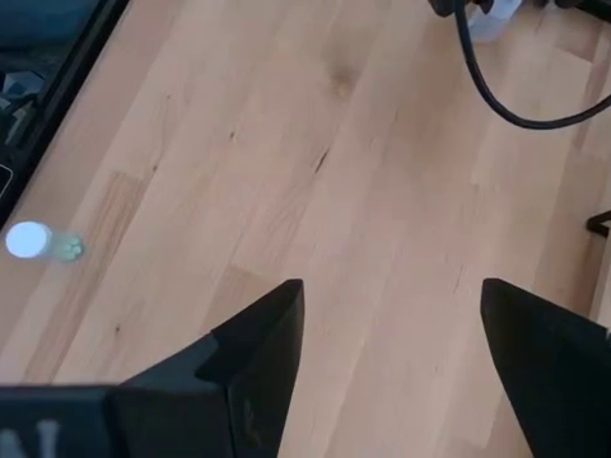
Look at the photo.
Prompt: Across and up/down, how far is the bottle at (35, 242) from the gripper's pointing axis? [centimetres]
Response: 24.2 centimetres to the left, then 6.1 centimetres down

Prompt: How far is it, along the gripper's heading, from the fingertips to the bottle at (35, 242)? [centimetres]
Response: approx. 18.1 centimetres

